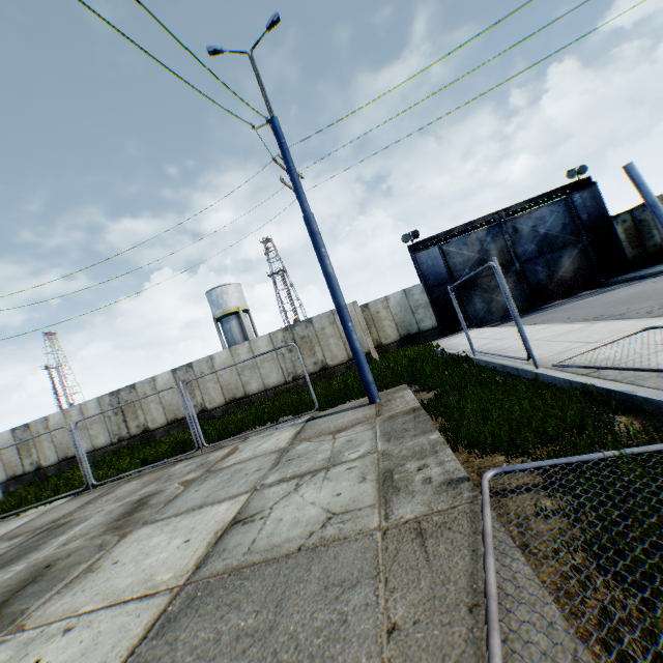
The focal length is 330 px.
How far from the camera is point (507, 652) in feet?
5.12

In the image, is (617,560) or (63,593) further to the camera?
(63,593)

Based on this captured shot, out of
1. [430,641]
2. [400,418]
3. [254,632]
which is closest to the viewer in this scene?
[430,641]

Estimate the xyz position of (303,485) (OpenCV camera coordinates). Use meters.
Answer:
(-0.39, 2.10, 4.54)

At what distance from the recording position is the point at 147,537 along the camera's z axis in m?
4.68

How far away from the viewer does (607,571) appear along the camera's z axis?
1866 mm

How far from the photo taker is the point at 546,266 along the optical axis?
19625 millimetres

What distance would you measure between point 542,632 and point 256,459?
6000 mm

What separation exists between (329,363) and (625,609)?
642 inches

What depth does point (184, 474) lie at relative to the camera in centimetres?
780

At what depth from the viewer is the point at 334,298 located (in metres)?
8.33

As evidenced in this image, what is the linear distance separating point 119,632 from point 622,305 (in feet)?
46.3

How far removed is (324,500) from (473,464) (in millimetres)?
1767

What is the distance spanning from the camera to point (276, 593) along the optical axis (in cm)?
255

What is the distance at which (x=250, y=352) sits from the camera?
60.2ft

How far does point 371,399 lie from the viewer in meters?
8.18

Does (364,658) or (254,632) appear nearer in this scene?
(364,658)

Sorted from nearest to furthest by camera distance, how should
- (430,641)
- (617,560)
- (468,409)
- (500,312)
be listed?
(430,641) → (617,560) → (468,409) → (500,312)

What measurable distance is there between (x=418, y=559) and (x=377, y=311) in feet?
61.6

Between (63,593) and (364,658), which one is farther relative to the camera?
(63,593)

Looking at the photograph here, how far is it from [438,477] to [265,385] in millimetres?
15593

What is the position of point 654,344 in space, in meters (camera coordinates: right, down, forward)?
(4.95, 0.20, 5.09)

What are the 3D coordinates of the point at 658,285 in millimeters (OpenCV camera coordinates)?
(11885, -1676, 12055)
